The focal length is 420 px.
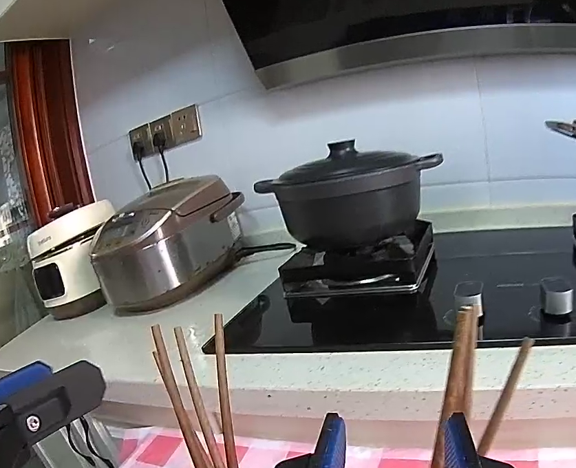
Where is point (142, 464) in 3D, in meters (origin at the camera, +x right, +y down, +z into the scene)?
(-0.217, 0.294, 0.496)

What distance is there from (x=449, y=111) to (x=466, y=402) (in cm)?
79.8

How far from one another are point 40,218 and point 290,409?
117.9 centimetres

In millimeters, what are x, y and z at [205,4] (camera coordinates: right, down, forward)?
(-248, -608, 997)

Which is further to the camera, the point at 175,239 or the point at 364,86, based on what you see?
the point at 364,86

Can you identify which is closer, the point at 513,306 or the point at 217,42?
the point at 513,306

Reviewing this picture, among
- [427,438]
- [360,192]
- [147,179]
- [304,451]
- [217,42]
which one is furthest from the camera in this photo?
[147,179]

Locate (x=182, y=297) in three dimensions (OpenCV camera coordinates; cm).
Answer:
(-21.2, 11.6, 81.8)

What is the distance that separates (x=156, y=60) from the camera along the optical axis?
1.099 metres

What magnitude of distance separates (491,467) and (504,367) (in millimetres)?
321

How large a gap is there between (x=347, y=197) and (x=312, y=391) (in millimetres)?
278

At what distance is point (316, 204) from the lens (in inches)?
23.79

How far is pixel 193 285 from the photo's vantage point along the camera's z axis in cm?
82.9

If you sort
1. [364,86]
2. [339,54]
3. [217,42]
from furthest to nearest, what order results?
[217,42] → [364,86] → [339,54]

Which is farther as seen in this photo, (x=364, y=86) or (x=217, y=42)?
(x=217, y=42)

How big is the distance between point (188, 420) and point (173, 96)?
103.7cm

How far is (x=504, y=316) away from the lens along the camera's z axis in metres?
0.437

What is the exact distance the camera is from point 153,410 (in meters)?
0.559

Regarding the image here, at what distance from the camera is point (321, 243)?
0.639 m

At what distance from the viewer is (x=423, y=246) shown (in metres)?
0.628

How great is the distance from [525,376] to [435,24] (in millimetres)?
645

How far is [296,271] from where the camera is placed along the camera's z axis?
0.645 meters

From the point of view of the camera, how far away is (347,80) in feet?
2.982
